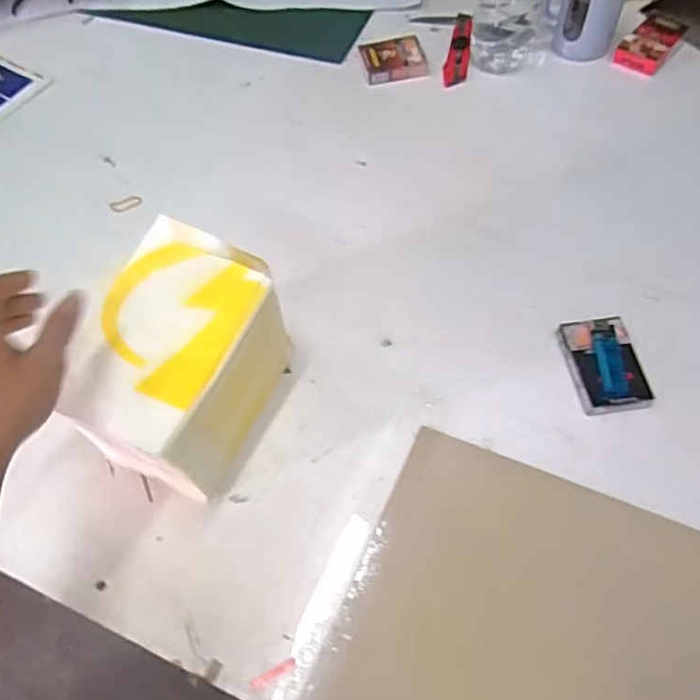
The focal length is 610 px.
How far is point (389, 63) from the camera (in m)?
0.85
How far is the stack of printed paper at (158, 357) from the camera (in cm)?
55.3
